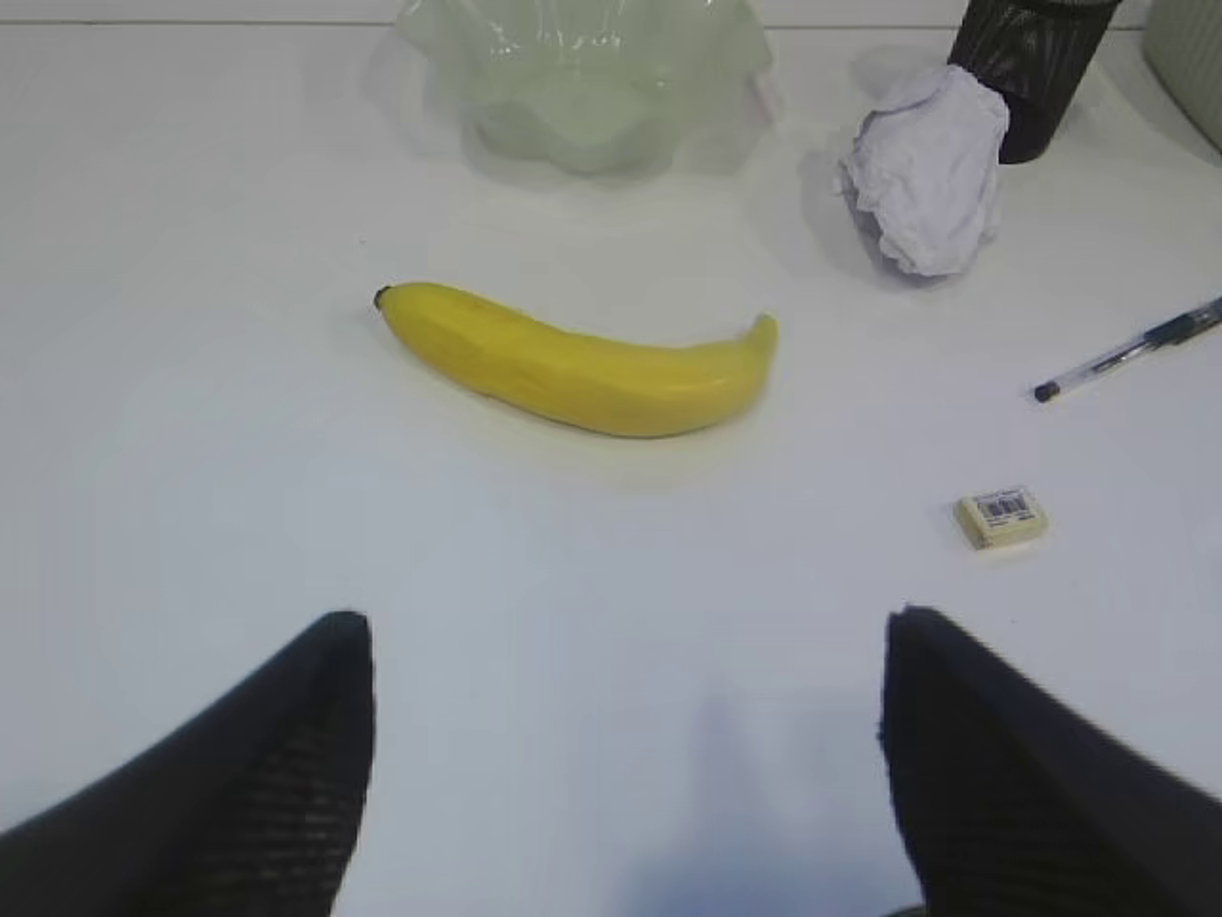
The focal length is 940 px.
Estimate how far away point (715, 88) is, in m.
0.60
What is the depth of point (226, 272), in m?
0.48
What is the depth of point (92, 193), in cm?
51.4
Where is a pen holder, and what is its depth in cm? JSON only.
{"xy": [1028, 48], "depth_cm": 54.5}
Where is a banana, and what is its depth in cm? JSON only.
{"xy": [596, 383], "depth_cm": 41.2}
